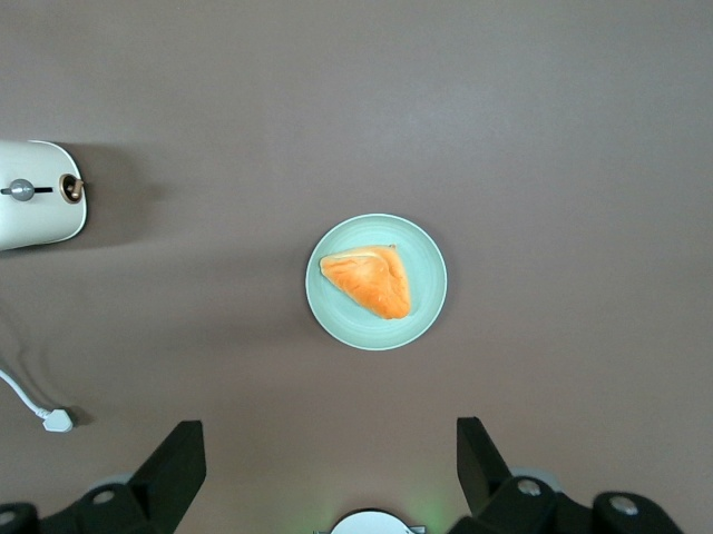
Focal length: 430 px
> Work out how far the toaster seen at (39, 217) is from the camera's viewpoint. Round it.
51 cm
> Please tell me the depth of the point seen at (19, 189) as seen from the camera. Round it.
46 cm
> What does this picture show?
A golden-brown piece of bread or pastry sits on a round pale green plate, with part of a white appliance and a white plug off to the left and black gripper parts along the bottom edge.
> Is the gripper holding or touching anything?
No, the gripper is open and isn't holding anything.
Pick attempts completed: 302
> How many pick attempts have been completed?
302 pick attempts have been completed.
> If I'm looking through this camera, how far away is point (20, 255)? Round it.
62 cm
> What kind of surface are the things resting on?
They are on a plain, smooth grey-brown surface.
